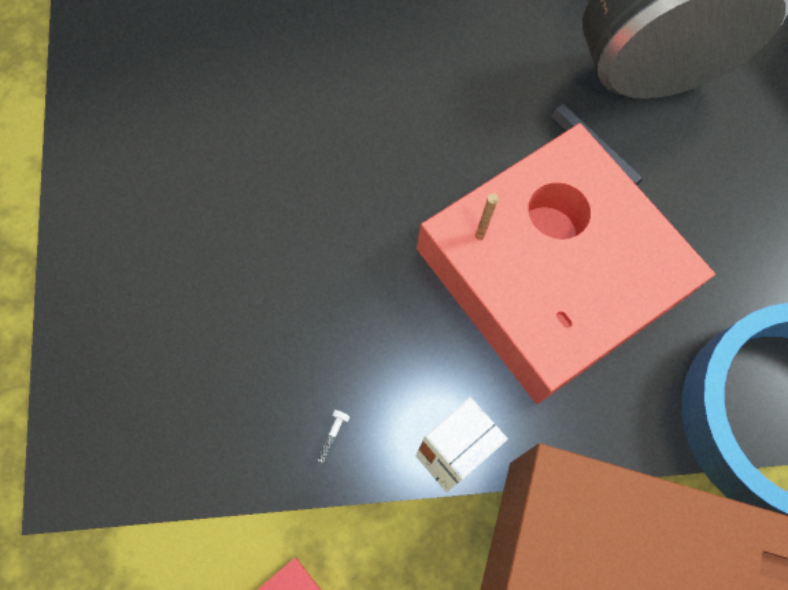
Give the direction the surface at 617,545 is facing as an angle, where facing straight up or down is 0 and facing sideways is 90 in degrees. 0
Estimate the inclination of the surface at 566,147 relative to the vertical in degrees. 90
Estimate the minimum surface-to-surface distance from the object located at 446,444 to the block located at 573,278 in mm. 34
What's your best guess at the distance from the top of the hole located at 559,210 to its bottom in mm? 25
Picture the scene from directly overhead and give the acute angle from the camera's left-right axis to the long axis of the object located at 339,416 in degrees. 67
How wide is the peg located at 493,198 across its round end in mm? 4
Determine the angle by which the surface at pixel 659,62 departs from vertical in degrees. 0
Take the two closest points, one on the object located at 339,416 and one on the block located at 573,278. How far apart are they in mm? 71
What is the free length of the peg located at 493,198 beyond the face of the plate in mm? 36
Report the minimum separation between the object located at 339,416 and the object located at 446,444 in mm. 32
